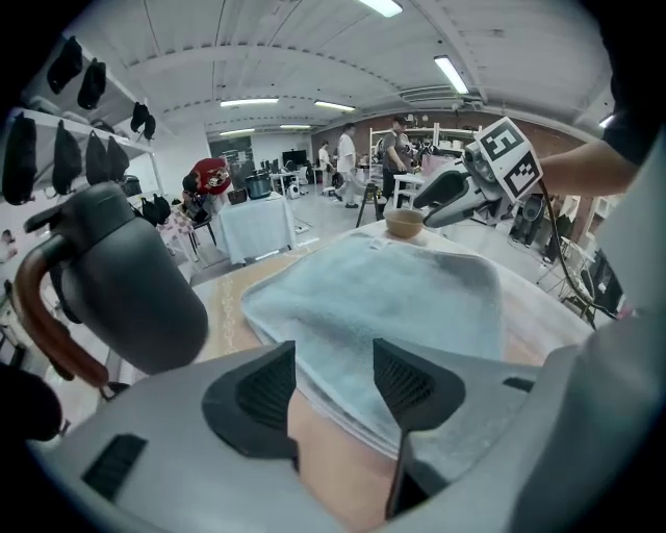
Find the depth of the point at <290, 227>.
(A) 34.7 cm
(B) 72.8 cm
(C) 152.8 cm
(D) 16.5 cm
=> C
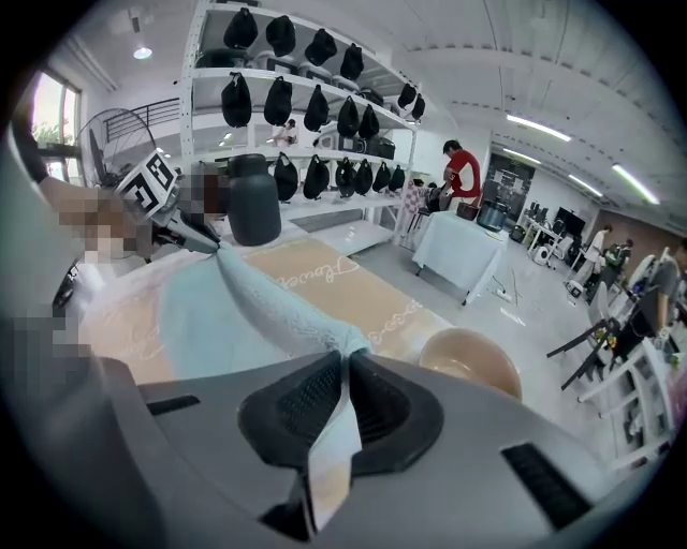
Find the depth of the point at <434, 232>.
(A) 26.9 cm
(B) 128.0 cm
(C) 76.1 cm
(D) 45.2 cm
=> B
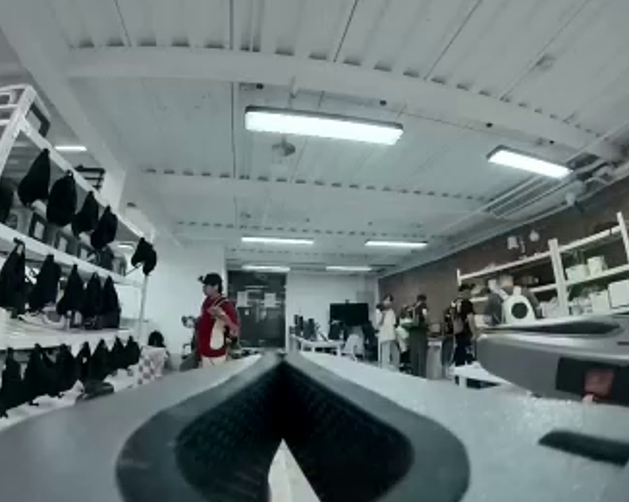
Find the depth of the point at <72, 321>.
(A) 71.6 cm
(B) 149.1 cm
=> B
